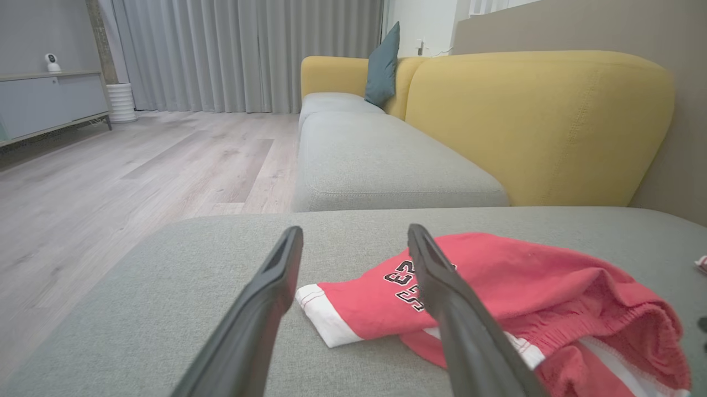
- Who's closer to the camera, pixel (70, 128) or pixel (187, 71)?
- Checking pixel (70, 128) against pixel (187, 71), the one with less depth is pixel (70, 128).
- does pixel (555, 110) exceed 4 ft in distance from the camera
Reply YES or NO.
- NO
- I want the one farther from the camera, pixel (473, 382) or pixel (115, 164).
- Between pixel (473, 382) and pixel (115, 164), the one lying at greater depth is pixel (115, 164).
- Estimate how far from the lens pixel (174, 103) is.
- Pixel (174, 103) sits 10.9 ft from the camera.
